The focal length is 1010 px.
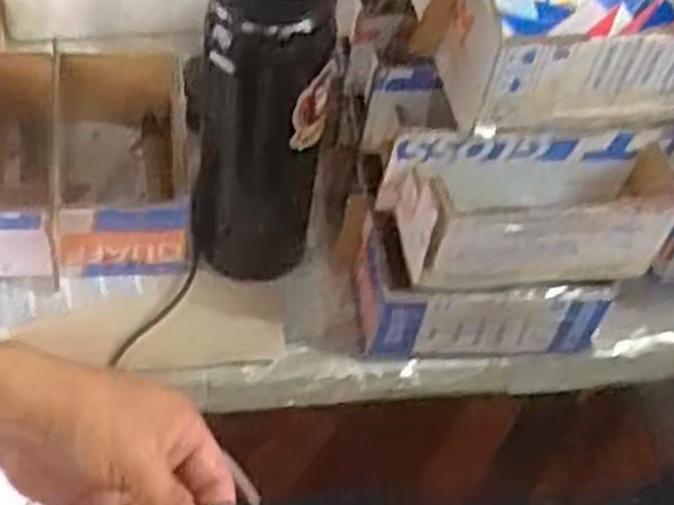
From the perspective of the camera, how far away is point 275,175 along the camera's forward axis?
2.392 ft

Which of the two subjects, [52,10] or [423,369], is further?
[52,10]

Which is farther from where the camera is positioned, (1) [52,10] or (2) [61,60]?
(1) [52,10]

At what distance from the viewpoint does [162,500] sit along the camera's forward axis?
0.459m

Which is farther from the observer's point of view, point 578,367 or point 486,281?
point 578,367

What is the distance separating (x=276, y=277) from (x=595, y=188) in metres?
0.229

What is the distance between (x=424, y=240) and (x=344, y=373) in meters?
0.141

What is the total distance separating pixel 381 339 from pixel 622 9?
253 mm

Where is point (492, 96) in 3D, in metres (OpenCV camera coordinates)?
(0.089, -0.090, 0.578)

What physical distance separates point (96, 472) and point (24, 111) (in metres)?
0.417

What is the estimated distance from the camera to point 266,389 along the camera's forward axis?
2.264 ft

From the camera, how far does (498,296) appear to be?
0.649 m

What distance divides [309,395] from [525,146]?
0.729 ft

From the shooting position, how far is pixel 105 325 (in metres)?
0.700

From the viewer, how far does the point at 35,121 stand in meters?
0.794

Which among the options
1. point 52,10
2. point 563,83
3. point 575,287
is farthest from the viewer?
point 52,10

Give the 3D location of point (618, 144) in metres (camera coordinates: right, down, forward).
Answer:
(0.176, -0.068, 0.639)

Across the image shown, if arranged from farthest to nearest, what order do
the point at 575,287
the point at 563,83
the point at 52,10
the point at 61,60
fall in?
the point at 52,10, the point at 61,60, the point at 575,287, the point at 563,83

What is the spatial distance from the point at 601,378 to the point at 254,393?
0.821 feet

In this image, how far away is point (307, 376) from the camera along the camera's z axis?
2.250 feet

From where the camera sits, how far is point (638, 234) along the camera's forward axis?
0.614m

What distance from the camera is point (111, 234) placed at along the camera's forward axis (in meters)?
0.666

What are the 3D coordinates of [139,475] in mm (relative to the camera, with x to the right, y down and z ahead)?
(-90, 102, 459)
